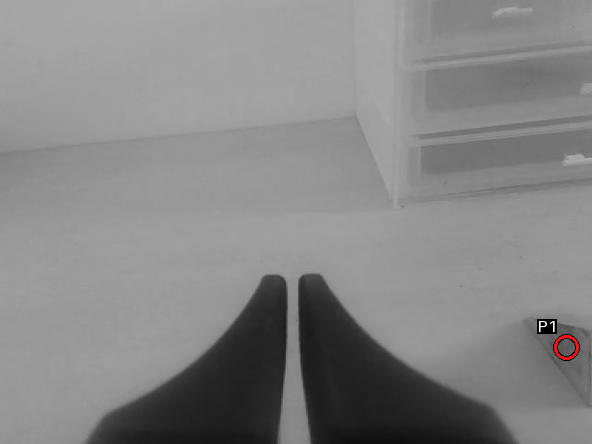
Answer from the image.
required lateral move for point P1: right
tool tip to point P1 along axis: 13.7 cm
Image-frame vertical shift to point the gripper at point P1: down
